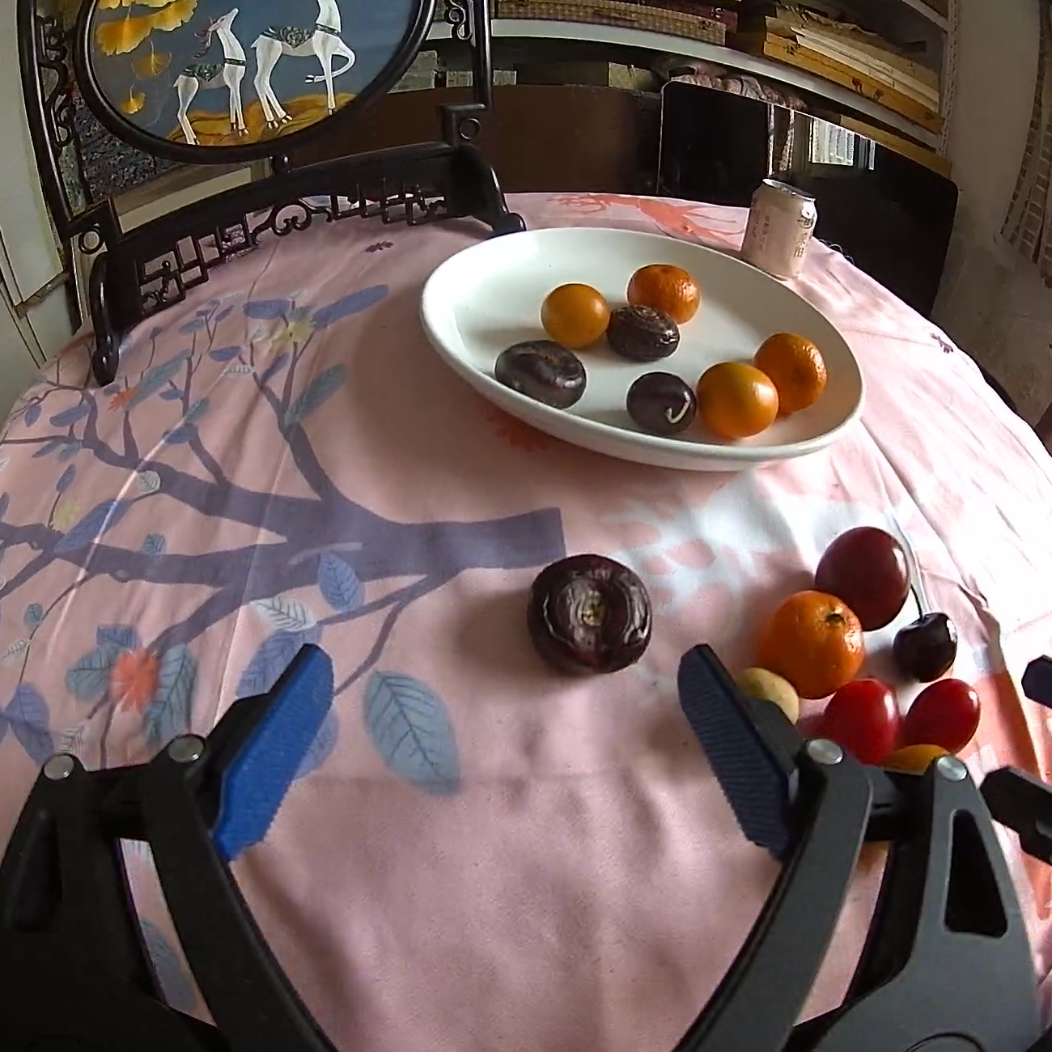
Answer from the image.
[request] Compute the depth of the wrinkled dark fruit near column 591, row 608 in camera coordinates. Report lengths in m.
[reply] 0.151 metres or so.
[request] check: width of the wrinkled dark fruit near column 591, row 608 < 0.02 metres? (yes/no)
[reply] no
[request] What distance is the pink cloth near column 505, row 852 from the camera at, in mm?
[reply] The depth is 117 millimetres.
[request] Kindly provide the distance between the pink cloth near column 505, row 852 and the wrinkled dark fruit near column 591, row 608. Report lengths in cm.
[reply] 7.9 centimetres
